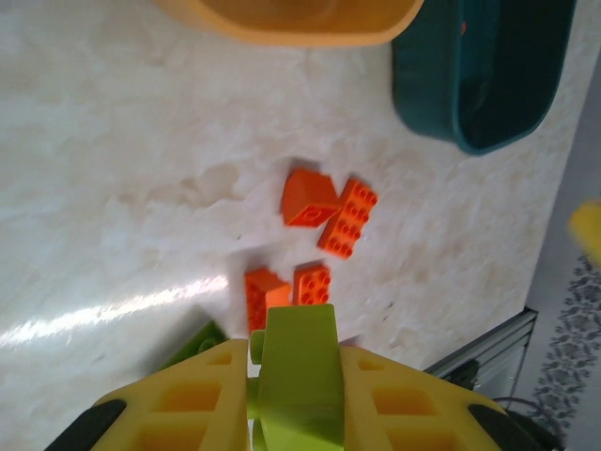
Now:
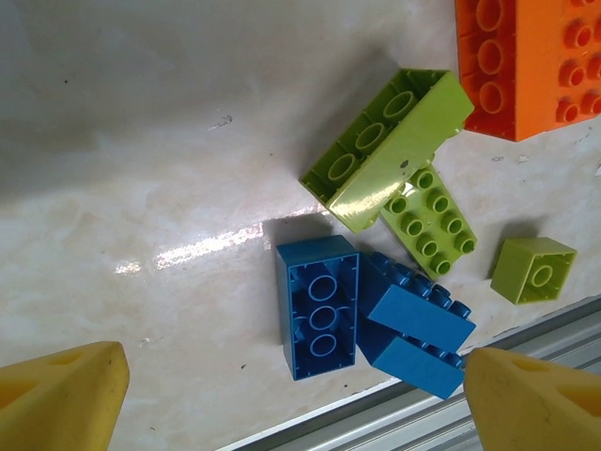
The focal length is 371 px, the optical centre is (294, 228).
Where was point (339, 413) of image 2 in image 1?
out of view
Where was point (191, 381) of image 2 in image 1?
out of view
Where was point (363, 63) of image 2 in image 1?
[190, 318]
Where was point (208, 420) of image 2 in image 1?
out of view
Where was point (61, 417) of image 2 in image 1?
on the gripper
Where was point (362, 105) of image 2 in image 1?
[188, 339]
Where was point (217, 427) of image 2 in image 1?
out of view
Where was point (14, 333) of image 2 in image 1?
out of view
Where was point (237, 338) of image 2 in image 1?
out of view
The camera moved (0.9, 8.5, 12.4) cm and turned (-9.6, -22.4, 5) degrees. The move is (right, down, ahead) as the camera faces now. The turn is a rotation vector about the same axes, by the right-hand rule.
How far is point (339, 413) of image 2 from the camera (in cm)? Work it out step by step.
Match in image 1: out of view, so can't triangulate
Estimated depth ≈ 24.2 cm
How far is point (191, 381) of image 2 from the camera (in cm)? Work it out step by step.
Match in image 1: out of view, so can't triangulate
Estimated depth ≈ 18.6 cm
